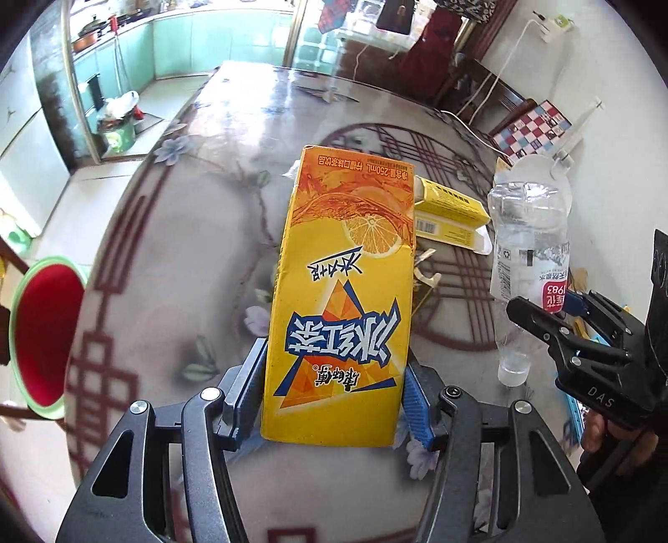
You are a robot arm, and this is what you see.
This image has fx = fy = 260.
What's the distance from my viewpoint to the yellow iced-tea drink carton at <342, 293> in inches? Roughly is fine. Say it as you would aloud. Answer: Four inches.
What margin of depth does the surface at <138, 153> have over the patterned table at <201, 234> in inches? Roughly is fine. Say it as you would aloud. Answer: Thirty-six inches.
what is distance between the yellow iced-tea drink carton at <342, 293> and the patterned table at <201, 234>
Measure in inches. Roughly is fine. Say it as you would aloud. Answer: Eight inches.
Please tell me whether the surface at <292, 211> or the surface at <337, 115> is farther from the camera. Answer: The surface at <337, 115>.
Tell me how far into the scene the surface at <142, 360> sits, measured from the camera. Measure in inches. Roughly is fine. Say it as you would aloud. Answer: Seven inches.
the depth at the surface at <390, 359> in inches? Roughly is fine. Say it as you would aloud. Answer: Four inches.
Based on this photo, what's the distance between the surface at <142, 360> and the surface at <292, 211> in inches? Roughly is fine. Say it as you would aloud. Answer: Seven inches.
